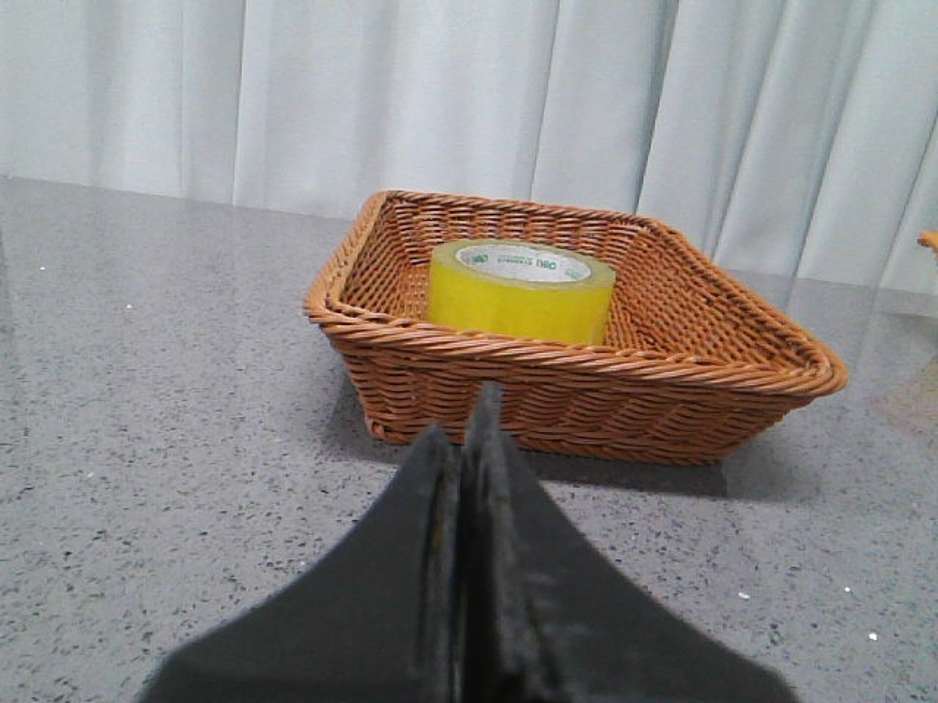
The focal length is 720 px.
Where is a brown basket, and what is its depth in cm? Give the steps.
Pixel: (701, 365)
Edge pixels: (306, 309), (830, 351)
Span in pixels = sqrt((830 - 306)^2 + (351 - 309)^2) = 526 px
Physical span: about 23.7 cm
Depth = focal length * physical span / span in pixels = 720 * 23.7 / 526 = 32.4 cm
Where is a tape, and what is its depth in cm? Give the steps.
Pixel: (519, 289)
Edge pixels: (430, 276), (608, 301)
Span in pixels = sqrt((608 - 430)^2 + (301 - 276)^2) = 180 px
Physical span: about 10.3 cm
Depth = focal length * physical span / span in pixels = 720 * 10.3 / 180 = 41.2 cm
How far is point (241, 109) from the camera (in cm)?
74.9
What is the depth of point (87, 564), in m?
0.240
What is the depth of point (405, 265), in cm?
58.5
